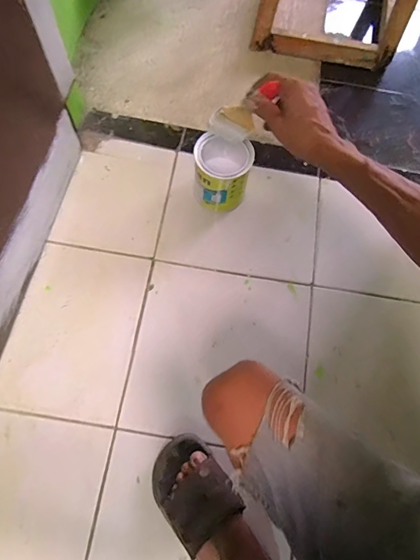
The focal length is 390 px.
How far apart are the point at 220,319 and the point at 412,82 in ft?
2.652

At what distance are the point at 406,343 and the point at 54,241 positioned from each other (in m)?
0.680

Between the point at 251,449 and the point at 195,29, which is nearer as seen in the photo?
the point at 251,449

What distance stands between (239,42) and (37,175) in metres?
0.638

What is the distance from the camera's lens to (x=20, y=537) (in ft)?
1.955

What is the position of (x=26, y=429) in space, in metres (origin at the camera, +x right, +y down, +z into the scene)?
(-0.298, 0.244, 0.642)

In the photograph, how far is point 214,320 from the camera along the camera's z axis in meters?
0.712

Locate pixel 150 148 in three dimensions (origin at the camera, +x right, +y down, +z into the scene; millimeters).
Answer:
(-124, -277, 832)

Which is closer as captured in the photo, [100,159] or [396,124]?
[100,159]

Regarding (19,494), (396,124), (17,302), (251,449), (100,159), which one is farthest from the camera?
(396,124)

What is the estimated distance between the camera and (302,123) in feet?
1.490

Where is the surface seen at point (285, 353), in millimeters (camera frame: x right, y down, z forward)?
(137, 133, 716)

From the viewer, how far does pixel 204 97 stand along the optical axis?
921 mm

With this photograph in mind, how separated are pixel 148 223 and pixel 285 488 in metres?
0.537

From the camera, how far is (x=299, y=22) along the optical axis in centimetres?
105.2

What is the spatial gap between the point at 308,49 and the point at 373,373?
777 millimetres

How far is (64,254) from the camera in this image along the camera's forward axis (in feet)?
2.437

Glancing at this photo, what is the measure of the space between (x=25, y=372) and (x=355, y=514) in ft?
1.790

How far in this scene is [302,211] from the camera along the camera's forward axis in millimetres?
811

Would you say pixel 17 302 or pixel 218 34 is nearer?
pixel 17 302

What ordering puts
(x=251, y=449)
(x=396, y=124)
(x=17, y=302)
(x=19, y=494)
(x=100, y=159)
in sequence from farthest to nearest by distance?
1. (x=396, y=124)
2. (x=100, y=159)
3. (x=17, y=302)
4. (x=19, y=494)
5. (x=251, y=449)

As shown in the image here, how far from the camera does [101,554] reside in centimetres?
59.1

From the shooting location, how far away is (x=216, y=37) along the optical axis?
1.002m
